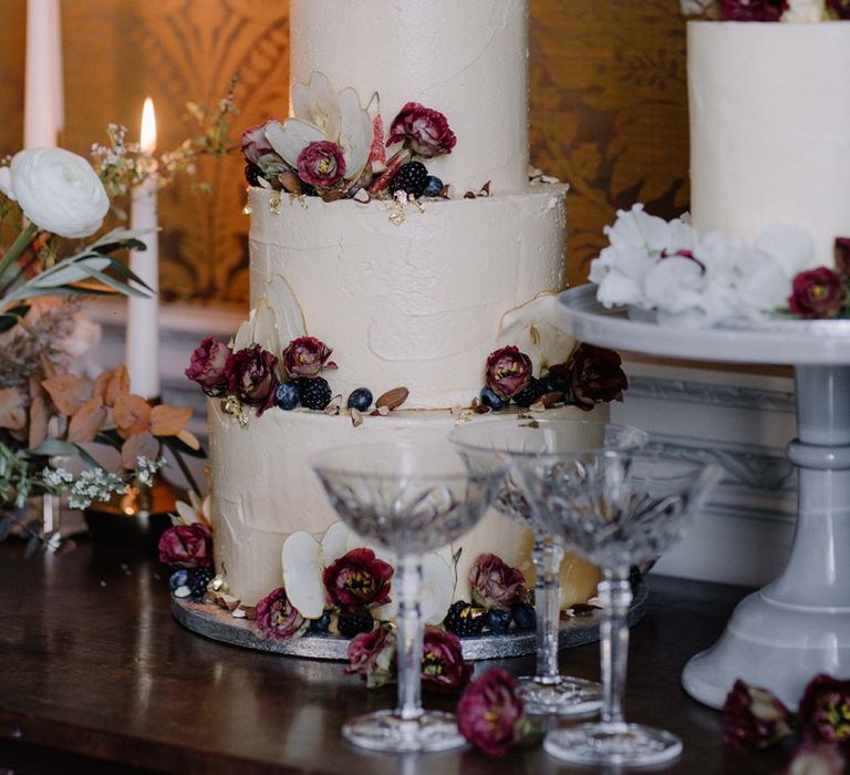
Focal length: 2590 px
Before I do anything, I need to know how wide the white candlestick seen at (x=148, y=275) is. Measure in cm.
1.8 cm
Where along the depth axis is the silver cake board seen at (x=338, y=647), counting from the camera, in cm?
142.7 cm
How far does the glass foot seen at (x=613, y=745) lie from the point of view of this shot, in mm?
1276 mm
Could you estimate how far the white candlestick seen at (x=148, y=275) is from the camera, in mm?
1671 mm
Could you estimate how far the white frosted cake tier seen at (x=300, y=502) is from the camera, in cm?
144.1 cm
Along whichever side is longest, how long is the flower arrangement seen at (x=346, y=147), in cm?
11.4 cm
